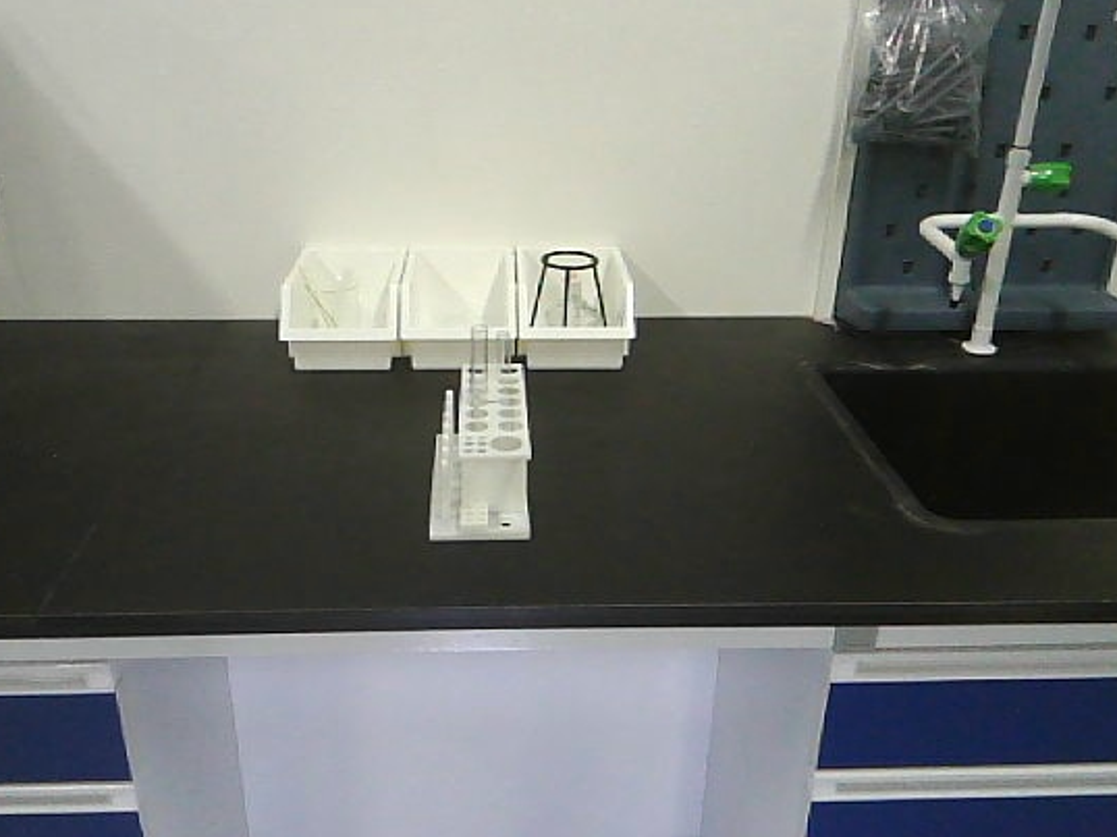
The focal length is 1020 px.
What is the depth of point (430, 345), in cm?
135.8
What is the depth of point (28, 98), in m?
1.433
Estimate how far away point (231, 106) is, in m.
1.444
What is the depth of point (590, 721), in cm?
143.1
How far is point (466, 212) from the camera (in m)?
1.503
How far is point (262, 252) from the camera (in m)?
1.526
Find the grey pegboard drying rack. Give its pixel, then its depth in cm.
(1095, 94), 140.7 cm
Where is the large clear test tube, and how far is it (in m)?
(480, 379), 1.064 m
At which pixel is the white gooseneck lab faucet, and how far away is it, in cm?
(983, 235), 117.9 cm
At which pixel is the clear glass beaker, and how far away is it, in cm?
(337, 291), 151.7 cm
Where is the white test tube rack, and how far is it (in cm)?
(478, 462), 97.6 cm
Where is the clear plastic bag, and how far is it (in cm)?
(931, 21), 138.1 cm
